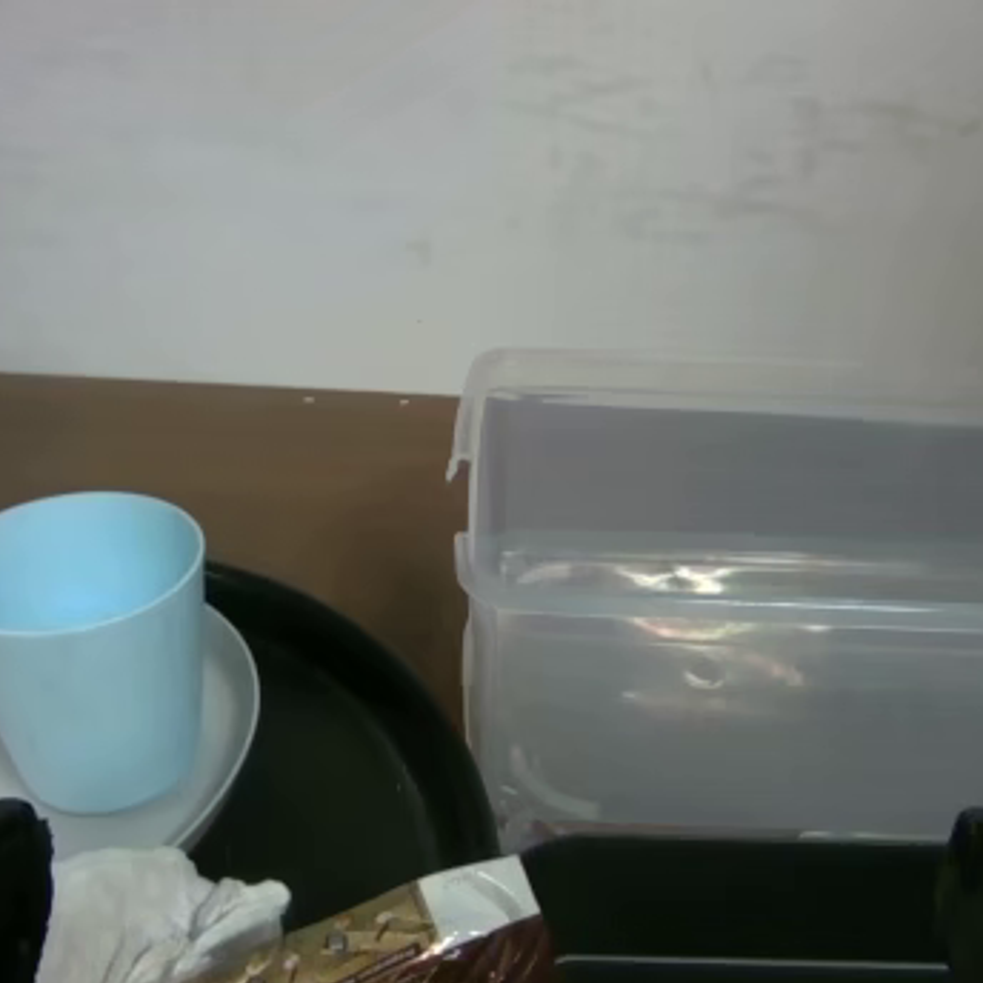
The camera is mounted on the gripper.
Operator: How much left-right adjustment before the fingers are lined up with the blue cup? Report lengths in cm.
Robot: left 14.2 cm
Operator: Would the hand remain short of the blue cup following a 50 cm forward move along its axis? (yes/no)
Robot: no
